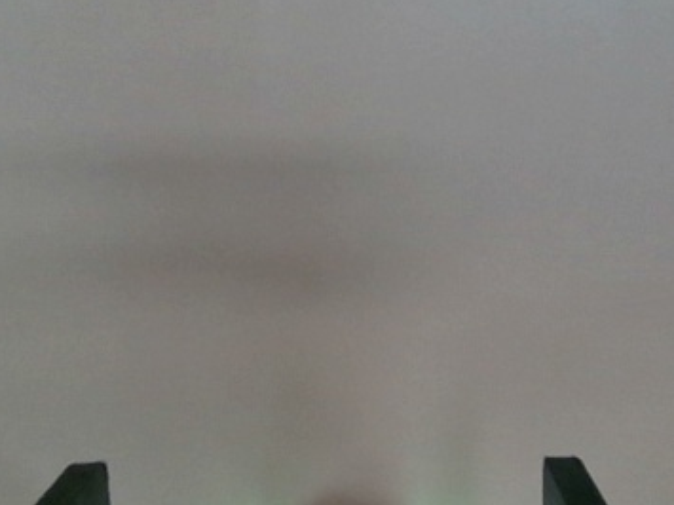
Depth to the surface at 333,194, please. [mm] Roughly is fine. -> 672
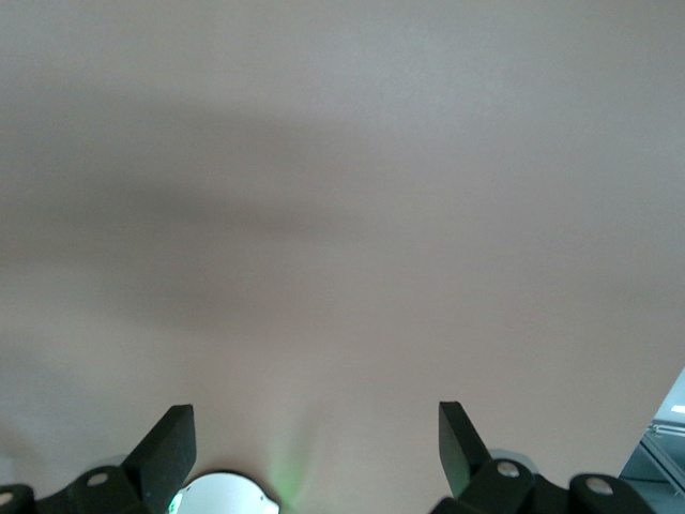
Depth to the surface at 471,63, please. [mm] Roughly is fine. -> 478
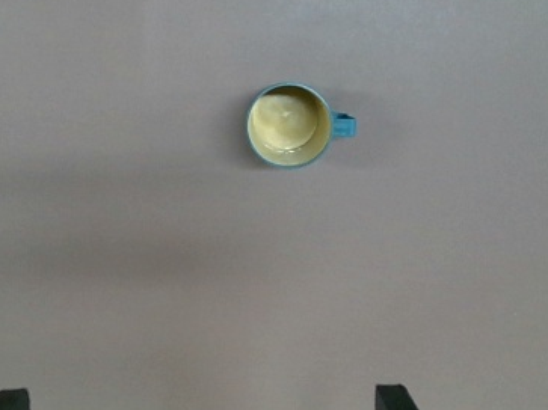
Depth to the surface at 503,359, please. [mm] Roughly is fine. -> 706
